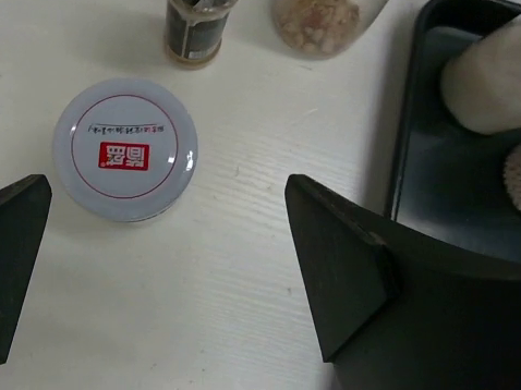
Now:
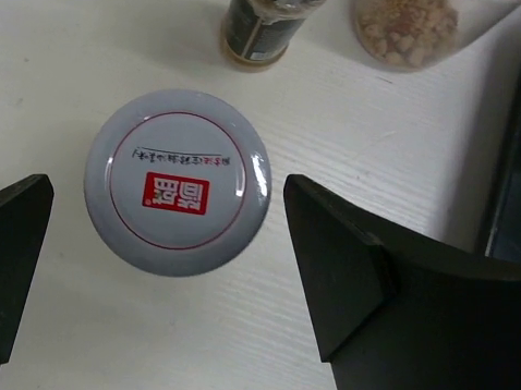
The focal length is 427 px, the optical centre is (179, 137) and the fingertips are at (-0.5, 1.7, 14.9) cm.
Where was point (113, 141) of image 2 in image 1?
[73, 120]
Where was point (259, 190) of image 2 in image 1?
[188, 149]
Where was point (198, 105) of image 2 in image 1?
[137, 88]
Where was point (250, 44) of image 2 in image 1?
[185, 45]
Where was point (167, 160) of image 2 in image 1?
[115, 132]
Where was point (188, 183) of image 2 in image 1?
[132, 147]
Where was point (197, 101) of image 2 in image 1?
[136, 85]
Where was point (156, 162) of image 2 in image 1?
[107, 134]
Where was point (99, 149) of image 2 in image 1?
[62, 128]
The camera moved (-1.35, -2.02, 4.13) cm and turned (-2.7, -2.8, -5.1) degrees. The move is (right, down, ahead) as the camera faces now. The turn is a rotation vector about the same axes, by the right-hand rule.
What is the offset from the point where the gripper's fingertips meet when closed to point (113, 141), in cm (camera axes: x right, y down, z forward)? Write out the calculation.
Match in image 1: (73, 120)
Lens distortion: small
Corrected for the turn = (73, 120) rotated by (2.7, 2.8, 5.1) degrees = (97, 92)
Shift in y = 92 − 141 = -49 px
Pixels from centre = 92 − 137 = -45 px
Depth = (focal length × move down − pixels from centre × move ahead) / shift = (427 × (-2.02) − (-45) × 4.13) / (-49) = (-862.54 − (-185.85)) / (-49) = -676.69 / (-49) = 13.8 cm
Right of the camera = (x − centre x) × depth / focal length = (113 − 179) × 13.8 / 427 = -2.1 cm
Down from the camera = (y − centre y) × depth / focal length = (141 − 137) × 13.8 / 427 = 0.1 cm
From the fingertips = (right, down, depth) − fingertips = (-2.1, 0.1, 13.8) − (-0.5, 1.7, 14.9) = (-1.6, -1.6, -1.1) cm
Between the fingers? no
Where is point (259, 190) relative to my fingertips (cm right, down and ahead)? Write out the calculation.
Match in image 1: (188, 149)
Lens distortion: small
Corrected for the turn = (188, 149) rotated by (2.7, 2.8, 5.1) degrees = (209, 131)
Shift in y = 131 − 190 = -59 px
Pixels from centre = 131 − 137 = -6 px
Depth = (focal length × move down − pixels from centre × move ahead) / shift = (427 × (-2.02) − (-6) × 4.13) / (-59) = (-862.54 − (-24.78)) / (-59) = -837.76 / (-59) = 14.2 cm
Right of the camera = (x − centre x) × depth / focal length = (259 − 179) × 14.2 / 427 = 2.7 cm
Down from the camera = (y − centre y) × depth / focal length = (190 − 137) × 14.2 / 427 = 1.8 cm
From the fingertips = (right, down, depth) − fingertips = (2.7, 1.8, 14.2) − (-0.5, 1.7, 14.9) = (3.2, 0.1, -0.7) cm
Between the fingers? maybe
